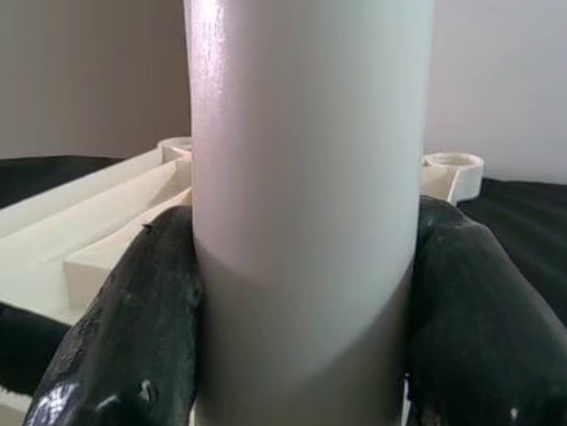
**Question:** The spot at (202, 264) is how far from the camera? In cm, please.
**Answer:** The spot at (202, 264) has a depth from the camera of 7.5 centimetres.

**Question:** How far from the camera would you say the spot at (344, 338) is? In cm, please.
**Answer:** The camera depth at the spot at (344, 338) is 7.0 centimetres.

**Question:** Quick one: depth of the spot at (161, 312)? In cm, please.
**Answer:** From the look of it, the spot at (161, 312) is 6.4 centimetres from the camera.

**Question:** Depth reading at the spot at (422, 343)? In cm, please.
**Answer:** Looking through the camera, the spot at (422, 343) is about 6.8 centimetres away.

